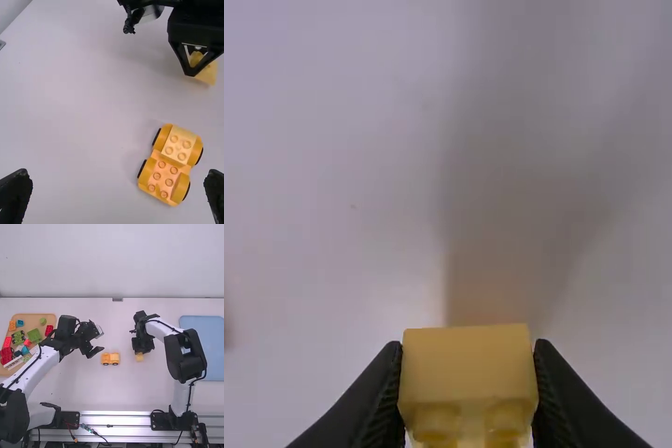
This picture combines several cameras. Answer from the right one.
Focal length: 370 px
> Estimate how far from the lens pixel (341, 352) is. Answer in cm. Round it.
14cm
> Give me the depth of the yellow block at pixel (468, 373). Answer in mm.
84mm
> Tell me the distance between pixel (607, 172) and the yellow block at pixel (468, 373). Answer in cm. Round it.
6cm
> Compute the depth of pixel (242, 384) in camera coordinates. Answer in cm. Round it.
17cm
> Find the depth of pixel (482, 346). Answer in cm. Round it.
9cm
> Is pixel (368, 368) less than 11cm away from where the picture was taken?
yes
